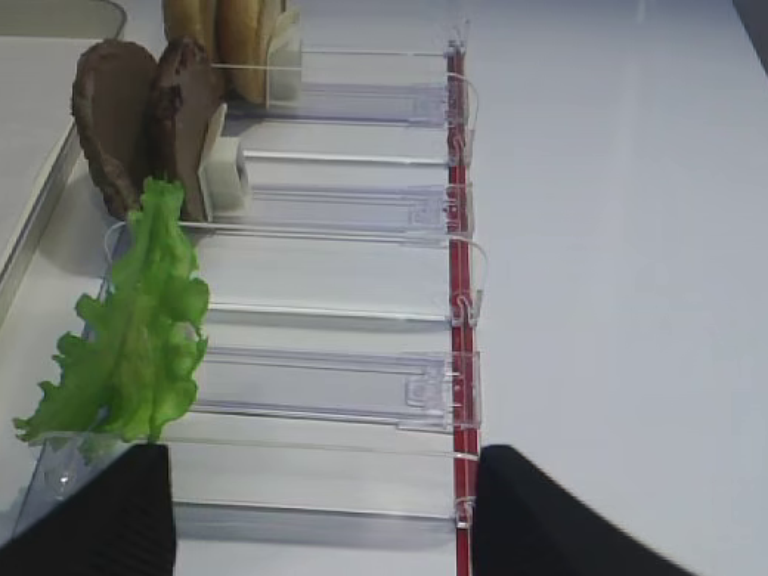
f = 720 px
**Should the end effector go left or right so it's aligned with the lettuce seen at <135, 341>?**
left

